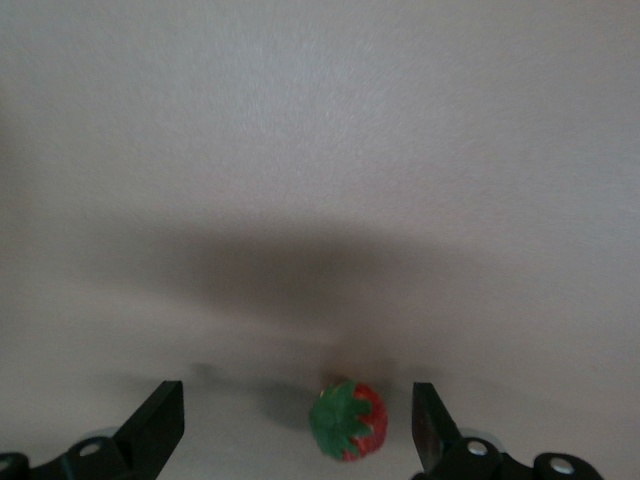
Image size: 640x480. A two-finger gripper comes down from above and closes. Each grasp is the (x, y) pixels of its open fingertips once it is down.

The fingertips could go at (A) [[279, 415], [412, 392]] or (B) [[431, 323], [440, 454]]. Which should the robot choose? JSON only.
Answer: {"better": "A", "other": "misses"}

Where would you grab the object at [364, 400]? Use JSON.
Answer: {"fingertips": [[291, 430], [399, 377]]}

